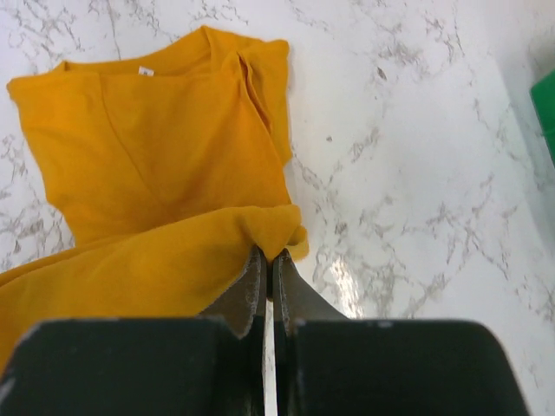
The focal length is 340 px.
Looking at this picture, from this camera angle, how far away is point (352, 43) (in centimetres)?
32.1

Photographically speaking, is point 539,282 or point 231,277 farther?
point 539,282

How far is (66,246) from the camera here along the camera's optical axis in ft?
1.00

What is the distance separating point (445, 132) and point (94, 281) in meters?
0.30

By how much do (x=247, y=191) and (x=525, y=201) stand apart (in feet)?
0.81

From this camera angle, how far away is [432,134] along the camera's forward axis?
0.31m

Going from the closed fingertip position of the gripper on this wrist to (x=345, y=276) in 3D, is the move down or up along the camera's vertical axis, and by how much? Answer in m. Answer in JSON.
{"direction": "down", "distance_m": 0.039}

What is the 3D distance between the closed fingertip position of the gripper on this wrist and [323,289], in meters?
0.16

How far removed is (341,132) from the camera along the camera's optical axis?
0.31 m

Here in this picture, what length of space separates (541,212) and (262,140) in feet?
0.84

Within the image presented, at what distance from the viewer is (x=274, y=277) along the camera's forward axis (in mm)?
110

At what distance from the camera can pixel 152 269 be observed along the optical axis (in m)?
0.14

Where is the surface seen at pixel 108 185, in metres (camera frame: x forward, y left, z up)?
(0.297, 0.147, 0.020)

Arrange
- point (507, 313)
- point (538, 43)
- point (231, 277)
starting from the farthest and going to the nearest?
point (538, 43)
point (507, 313)
point (231, 277)

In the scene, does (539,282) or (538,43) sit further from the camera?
(538,43)

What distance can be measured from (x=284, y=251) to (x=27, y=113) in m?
0.30

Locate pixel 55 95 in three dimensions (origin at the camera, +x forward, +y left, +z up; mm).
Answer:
(305, 201, 103)

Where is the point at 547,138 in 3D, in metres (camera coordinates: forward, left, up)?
(0.301, -0.244, 0.063)

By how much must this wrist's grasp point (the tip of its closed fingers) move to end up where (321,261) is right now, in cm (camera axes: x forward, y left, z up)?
(15.0, -4.2, -2.6)

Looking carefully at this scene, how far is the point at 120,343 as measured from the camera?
3.2 centimetres

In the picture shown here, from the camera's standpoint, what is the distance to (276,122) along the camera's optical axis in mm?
303

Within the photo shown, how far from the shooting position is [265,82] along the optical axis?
303 mm

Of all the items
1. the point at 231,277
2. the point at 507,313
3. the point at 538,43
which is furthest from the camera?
the point at 538,43

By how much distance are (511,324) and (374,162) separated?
18.3cm

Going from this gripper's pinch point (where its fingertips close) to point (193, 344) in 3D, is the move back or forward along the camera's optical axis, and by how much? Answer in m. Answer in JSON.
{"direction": "back", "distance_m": 0.117}

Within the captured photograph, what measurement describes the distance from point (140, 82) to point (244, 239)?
234 millimetres
